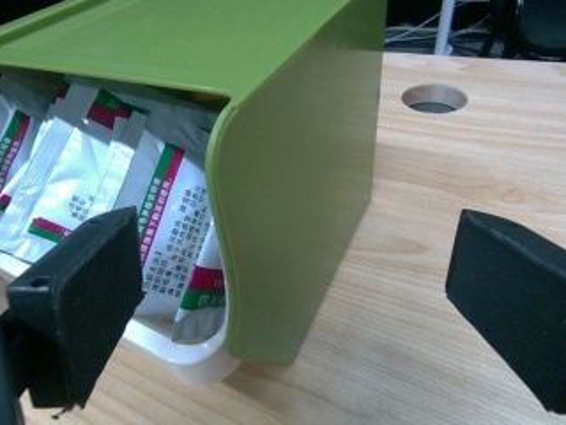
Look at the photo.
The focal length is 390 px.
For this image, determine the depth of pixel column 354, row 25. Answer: 5.4 in
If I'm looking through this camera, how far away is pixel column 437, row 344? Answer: 6.8 in
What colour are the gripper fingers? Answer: Black
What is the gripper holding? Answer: The gripper doesn't appear to be holding anything.
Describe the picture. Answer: A container filled with small printed packets sits on a table, seen between two dark gripper fingers.
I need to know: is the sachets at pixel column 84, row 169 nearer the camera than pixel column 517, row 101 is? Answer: yes
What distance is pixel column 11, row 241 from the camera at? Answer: 5.6 in
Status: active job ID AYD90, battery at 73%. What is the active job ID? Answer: AYD90
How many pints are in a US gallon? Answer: There are 8 pints in a US gallon.
